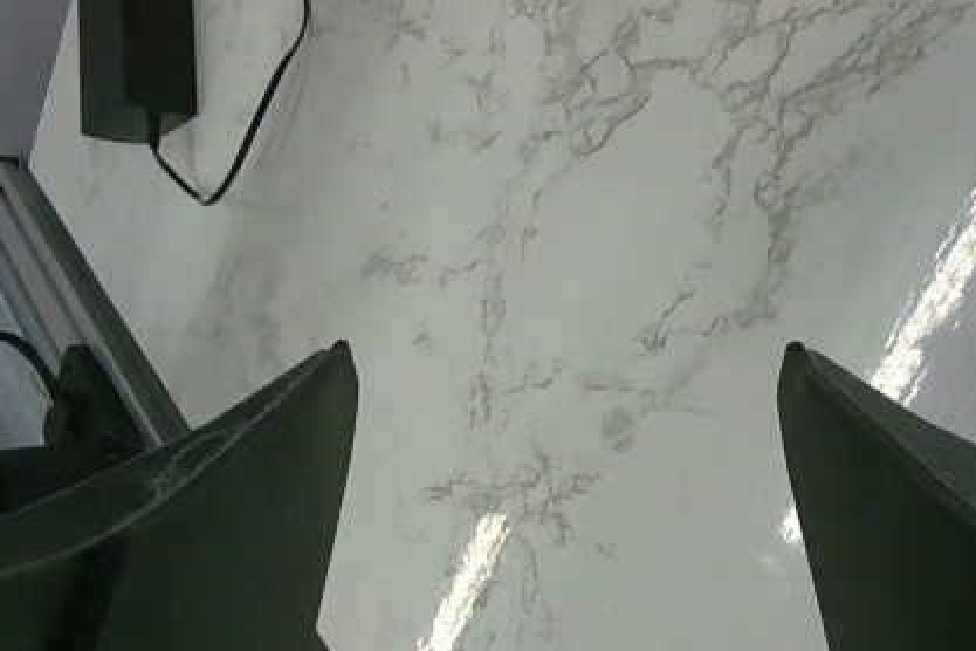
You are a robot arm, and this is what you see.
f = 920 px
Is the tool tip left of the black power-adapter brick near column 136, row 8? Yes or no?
no
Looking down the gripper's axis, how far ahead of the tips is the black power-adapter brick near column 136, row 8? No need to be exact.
about 31 centimetres
